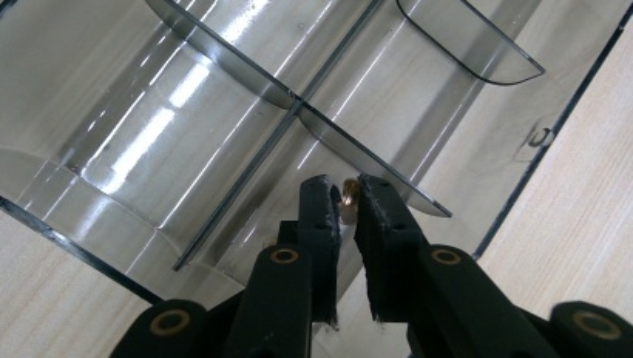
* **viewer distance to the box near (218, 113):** 12.0cm
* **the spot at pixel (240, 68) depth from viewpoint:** 10.9cm
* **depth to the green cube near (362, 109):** not visible
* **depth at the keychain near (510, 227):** can't see any keychain
